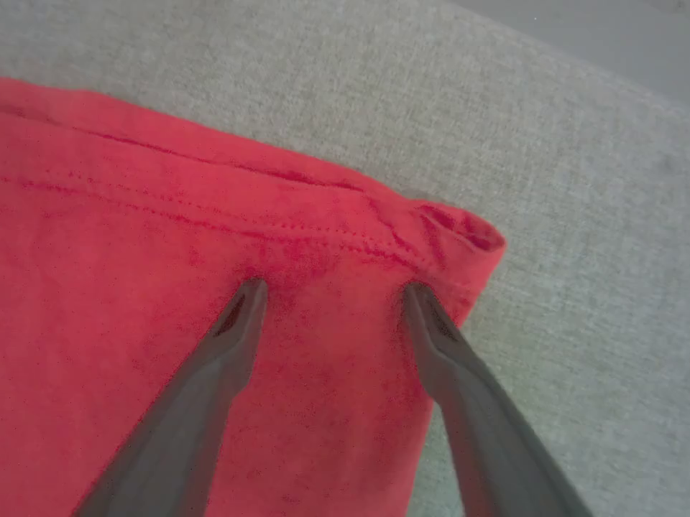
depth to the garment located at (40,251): 11.4 cm
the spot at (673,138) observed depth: 12.4 cm
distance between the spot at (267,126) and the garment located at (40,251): 9.0 cm
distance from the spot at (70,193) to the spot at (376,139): 10.6 cm
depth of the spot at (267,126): 11.8 cm
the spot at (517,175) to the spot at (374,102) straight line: 5.4 cm
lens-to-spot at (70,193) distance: 11.3 cm
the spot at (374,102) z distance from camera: 12.0 cm
